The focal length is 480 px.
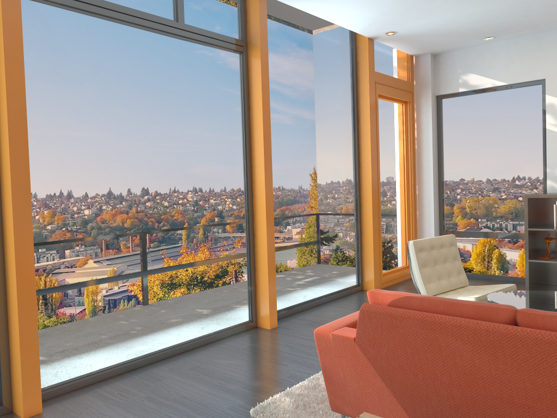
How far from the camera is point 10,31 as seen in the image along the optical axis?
285 centimetres

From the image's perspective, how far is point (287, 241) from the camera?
16.6 ft

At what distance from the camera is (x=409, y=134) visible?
6.84 meters

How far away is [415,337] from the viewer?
2034mm

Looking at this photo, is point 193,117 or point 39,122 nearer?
point 39,122

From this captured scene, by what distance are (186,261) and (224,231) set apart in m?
0.50

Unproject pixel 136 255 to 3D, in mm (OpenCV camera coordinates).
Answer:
(-1094, 390, 3709)

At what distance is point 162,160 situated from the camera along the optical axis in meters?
3.89

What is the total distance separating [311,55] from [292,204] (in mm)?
1703

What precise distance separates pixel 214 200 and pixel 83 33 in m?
1.68

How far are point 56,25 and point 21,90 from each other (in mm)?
629

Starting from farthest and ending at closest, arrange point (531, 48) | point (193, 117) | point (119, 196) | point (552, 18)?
1. point (531, 48)
2. point (552, 18)
3. point (193, 117)
4. point (119, 196)

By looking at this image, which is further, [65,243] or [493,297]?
[493,297]

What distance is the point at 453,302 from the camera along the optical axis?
2.01 meters

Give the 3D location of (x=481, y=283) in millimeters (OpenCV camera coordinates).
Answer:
(2645, 1028, 6280)

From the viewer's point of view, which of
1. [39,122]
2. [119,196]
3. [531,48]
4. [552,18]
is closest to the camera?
[39,122]

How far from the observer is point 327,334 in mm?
2362

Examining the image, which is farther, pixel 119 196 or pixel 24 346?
pixel 119 196

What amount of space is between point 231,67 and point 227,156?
826mm

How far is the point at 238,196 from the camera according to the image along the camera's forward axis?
4.53 metres

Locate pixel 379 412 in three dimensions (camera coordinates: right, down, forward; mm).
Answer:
(477, 977, 2267)

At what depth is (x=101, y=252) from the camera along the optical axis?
3494mm

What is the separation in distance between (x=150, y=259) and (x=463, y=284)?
285 cm
